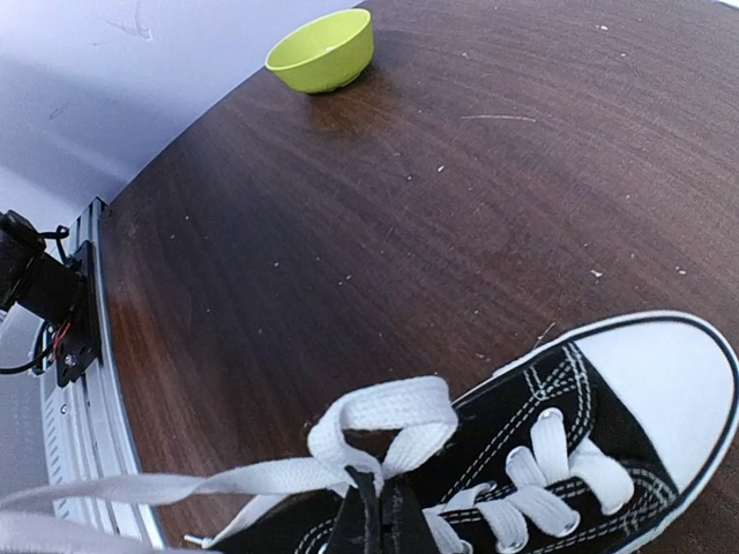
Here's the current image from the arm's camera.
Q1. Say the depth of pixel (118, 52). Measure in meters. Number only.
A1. 0.389

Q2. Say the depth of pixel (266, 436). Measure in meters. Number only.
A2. 0.196

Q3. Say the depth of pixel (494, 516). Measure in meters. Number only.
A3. 0.102

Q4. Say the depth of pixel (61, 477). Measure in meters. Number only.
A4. 0.230

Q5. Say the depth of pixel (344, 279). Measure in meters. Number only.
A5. 0.231

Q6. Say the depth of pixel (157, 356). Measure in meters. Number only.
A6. 0.260

